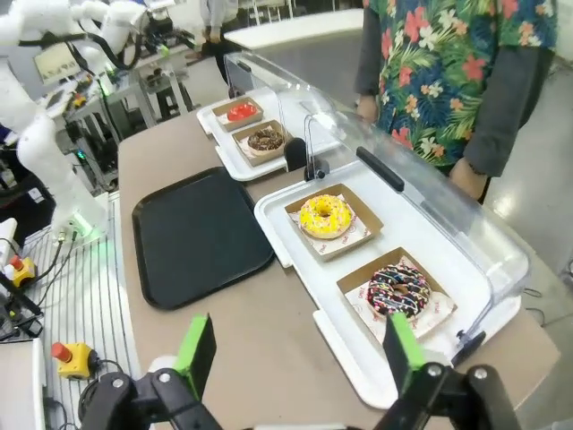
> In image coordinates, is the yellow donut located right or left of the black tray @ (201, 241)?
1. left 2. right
2
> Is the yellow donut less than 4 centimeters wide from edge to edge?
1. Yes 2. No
2
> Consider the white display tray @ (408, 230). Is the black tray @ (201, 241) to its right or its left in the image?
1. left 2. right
1
